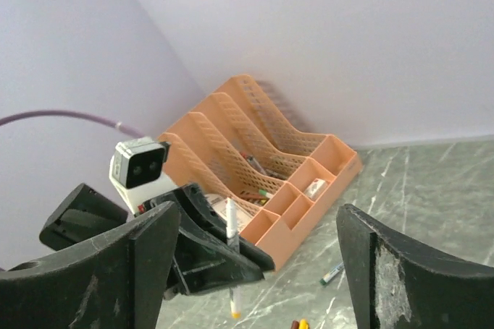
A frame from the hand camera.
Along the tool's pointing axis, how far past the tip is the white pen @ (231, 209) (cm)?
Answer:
7.6 cm along the approach axis.
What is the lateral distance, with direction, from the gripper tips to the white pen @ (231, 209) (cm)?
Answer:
Estimate: 3.0 cm left.
